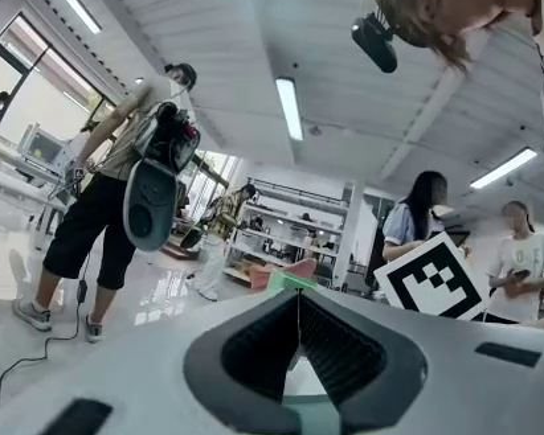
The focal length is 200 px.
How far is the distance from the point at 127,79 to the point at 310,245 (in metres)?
4.979

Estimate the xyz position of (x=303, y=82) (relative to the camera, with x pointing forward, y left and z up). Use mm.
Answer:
(2199, -380, 1742)

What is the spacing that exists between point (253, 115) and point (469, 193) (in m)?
4.782

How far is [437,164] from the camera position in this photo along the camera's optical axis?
8.836ft

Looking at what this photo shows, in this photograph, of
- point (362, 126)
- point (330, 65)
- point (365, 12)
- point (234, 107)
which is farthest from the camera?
point (234, 107)

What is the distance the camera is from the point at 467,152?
2.093m

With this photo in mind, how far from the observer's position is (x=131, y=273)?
2.291 meters

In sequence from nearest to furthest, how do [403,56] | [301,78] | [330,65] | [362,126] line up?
[403,56] < [330,65] < [301,78] < [362,126]

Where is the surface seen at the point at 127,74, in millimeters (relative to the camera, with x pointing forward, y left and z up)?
(2941, 2955, 2684)

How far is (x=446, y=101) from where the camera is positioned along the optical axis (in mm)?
1400

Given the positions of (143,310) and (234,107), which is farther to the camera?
(234,107)

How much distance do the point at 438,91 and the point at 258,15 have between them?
2019 mm

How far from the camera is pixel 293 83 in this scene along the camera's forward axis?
6.099 ft

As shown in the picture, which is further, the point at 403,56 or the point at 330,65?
the point at 330,65

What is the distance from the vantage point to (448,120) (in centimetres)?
178.6

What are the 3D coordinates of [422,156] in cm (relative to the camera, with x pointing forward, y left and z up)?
(267.1, -251.5, 97.5)

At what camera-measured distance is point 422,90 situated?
5.219ft

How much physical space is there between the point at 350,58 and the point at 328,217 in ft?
9.261

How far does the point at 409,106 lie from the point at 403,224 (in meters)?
1.925

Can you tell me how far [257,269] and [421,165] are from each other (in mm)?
3268

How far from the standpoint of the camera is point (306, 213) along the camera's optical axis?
3852 mm

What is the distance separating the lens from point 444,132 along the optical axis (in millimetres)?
2005

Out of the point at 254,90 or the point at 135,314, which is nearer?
the point at 135,314
